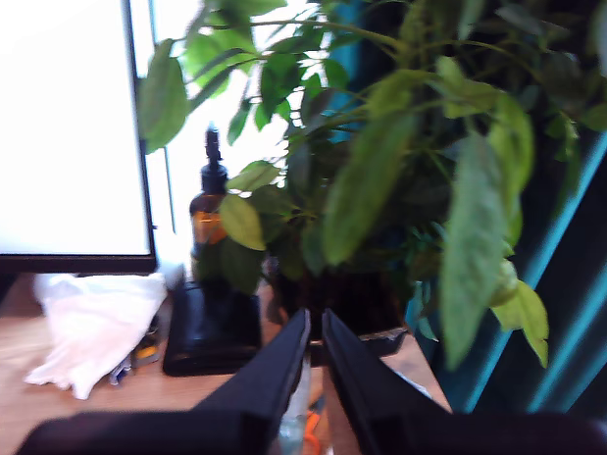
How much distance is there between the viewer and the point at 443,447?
0.05 metres

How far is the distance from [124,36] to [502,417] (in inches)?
12.50

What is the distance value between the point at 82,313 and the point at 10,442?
0.385 ft

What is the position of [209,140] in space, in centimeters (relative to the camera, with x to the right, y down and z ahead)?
(-9.4, -8.7, 44.9)

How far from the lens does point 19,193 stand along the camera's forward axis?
1.129 feet

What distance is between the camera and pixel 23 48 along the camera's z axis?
293 mm

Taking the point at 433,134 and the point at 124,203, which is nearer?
the point at 433,134

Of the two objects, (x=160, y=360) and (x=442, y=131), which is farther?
(x=160, y=360)

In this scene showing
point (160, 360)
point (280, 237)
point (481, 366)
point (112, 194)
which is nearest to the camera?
point (112, 194)

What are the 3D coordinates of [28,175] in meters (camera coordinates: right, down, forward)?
(-0.205, -0.039, 0.337)

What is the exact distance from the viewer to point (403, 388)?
0.279 feet

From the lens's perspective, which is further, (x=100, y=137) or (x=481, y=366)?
(x=481, y=366)

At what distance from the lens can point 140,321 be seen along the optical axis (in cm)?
43.5

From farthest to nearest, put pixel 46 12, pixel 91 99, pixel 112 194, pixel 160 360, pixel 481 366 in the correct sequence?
pixel 481 366 > pixel 160 360 > pixel 112 194 > pixel 91 99 > pixel 46 12

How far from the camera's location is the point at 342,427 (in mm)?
95

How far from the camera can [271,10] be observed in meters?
0.35

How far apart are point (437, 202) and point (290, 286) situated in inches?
7.84

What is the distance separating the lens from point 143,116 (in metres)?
0.32

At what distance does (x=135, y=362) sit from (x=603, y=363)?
679mm

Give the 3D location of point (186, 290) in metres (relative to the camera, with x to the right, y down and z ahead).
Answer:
(-0.129, 0.070, 0.497)

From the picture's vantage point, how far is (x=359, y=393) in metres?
0.08

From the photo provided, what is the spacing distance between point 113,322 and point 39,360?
8.5cm

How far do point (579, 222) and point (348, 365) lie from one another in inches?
23.79
